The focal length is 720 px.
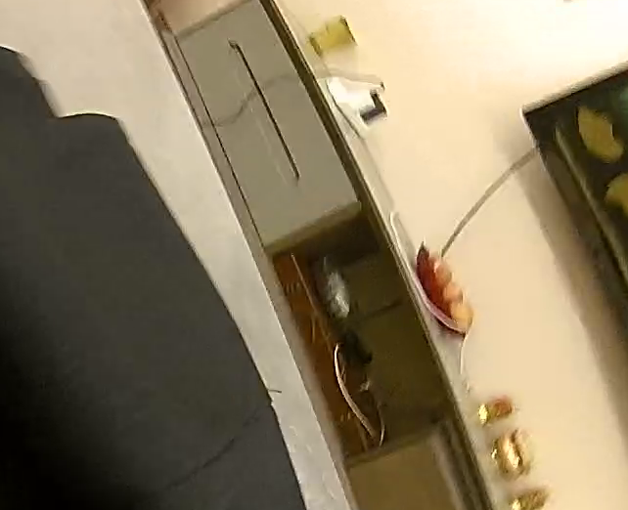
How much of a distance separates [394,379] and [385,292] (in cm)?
21.0

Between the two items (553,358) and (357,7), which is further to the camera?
(357,7)

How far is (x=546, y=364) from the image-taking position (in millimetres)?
1715

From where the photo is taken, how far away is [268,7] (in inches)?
66.41

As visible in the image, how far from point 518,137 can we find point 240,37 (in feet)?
2.41

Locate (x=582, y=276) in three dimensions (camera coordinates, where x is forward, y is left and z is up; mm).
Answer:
(1722, -666, -29)

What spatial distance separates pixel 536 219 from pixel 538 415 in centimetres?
47.8

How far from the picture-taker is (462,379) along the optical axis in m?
1.63

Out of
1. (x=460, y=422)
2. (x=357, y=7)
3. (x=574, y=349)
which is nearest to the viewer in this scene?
(x=460, y=422)

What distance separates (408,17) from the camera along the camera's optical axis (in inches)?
77.38

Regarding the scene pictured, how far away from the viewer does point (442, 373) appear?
146.3 centimetres

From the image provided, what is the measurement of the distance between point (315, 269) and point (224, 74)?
50.3cm

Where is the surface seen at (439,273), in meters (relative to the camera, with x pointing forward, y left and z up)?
(1.671, -0.290, -0.035)

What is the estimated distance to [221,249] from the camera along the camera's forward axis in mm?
438

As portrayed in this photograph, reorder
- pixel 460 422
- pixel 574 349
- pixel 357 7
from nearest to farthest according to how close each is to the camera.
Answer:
pixel 460 422
pixel 574 349
pixel 357 7

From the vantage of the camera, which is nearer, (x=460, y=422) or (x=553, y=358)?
(x=460, y=422)

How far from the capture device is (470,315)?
170.3 cm

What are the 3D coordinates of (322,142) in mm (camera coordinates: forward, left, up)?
(1588, -23, 247)

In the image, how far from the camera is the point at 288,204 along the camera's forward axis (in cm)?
158.8

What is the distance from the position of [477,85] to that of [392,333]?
0.70m

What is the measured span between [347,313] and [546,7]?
102.6cm

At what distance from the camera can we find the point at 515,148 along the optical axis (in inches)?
71.79

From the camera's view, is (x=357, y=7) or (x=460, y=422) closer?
(x=460, y=422)
